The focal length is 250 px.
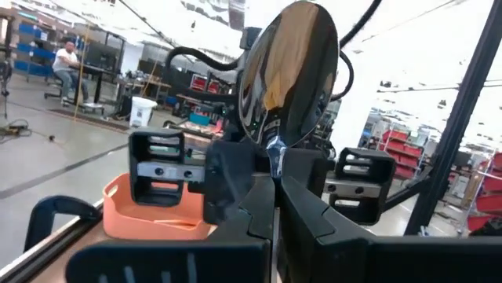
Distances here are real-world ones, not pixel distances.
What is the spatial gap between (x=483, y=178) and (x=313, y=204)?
4.840 meters

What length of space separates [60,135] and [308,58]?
4.472 metres

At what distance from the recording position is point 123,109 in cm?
530.6

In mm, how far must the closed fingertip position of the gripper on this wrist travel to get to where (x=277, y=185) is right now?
14

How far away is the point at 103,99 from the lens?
5.227 m

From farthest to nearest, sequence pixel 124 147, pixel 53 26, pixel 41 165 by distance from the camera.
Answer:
pixel 53 26 > pixel 124 147 > pixel 41 165

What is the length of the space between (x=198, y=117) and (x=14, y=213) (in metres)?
1.516

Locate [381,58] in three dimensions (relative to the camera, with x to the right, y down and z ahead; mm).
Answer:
(2523, -1660, 4933)

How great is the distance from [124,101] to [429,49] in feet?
19.425

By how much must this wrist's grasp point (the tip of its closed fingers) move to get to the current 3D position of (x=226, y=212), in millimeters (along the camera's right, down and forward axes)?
(-28, 26, 60)

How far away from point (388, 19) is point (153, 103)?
4743mm

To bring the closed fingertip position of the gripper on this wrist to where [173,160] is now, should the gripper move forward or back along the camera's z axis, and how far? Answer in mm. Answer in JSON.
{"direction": "forward", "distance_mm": 77}

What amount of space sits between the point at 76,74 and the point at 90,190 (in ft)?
12.120

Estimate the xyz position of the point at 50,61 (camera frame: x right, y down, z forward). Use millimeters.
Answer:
(-3938, -1593, 4894)

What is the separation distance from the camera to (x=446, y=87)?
4.747m

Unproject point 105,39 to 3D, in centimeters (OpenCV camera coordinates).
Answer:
(-291.2, -206.8, 497.9)

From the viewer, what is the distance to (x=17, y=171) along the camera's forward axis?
7.702ft

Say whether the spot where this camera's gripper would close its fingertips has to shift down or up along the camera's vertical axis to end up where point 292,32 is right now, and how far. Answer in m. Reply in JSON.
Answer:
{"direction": "up", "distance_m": 0.067}

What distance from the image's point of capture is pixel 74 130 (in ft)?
13.182

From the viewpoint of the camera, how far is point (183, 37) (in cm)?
510.1

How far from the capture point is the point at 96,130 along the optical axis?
440.7 cm

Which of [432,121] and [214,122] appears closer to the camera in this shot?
[214,122]

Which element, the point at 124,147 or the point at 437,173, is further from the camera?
the point at 124,147

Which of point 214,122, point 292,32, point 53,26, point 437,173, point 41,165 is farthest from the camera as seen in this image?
point 53,26

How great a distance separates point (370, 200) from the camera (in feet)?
0.628

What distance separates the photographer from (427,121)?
194.11 inches

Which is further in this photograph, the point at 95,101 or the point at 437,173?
the point at 95,101
